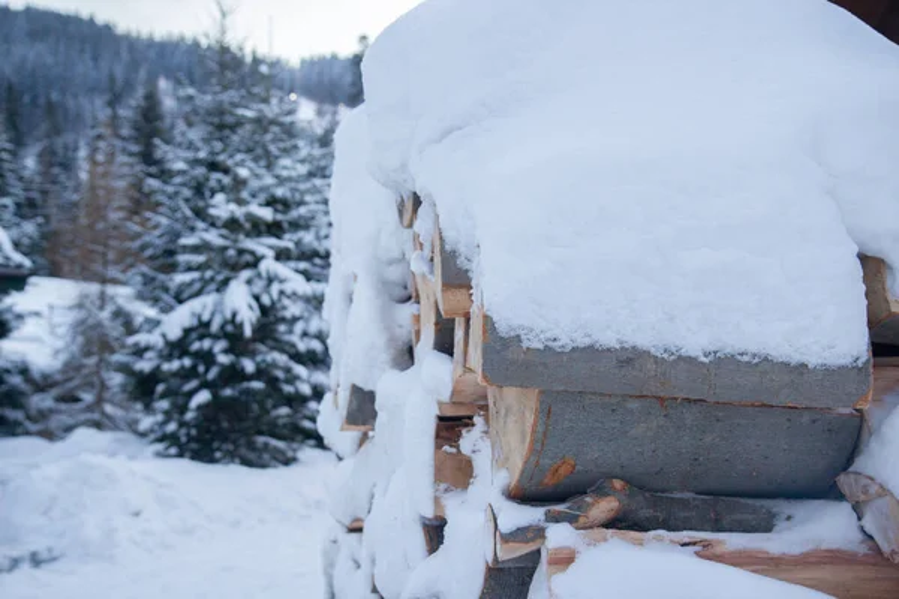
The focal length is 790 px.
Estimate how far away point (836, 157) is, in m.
0.715
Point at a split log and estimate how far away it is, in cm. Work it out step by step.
Location: (661, 373)
Edge pixels: (472, 355), (868, 394)
Size in pixels = sqrt((868 - 472)^2 + (394 - 355)^2) = 398 px
Physical size ≈ 34.0 cm
Distance from the camera = focal length * physical size / size in pixels = 790 * 34.0 / 398 = 67.5 cm
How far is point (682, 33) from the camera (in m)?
0.812
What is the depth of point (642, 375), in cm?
67.8
